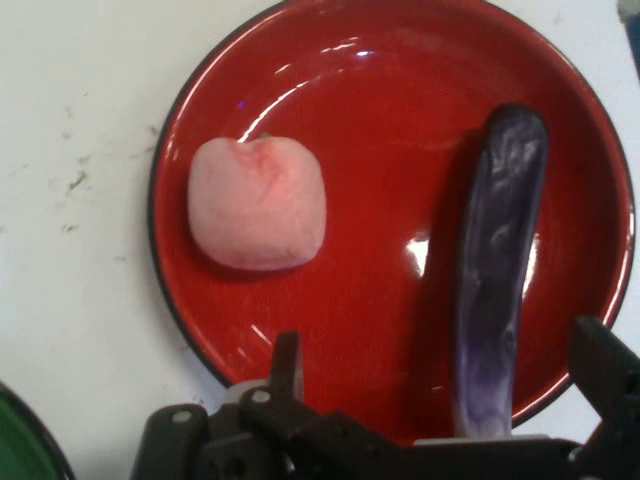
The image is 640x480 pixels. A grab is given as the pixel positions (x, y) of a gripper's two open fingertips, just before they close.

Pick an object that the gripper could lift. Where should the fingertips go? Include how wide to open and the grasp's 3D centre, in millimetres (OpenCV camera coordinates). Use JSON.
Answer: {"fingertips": [[166, 207], [344, 206]], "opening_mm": 86, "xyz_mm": [-31, -16, 293]}

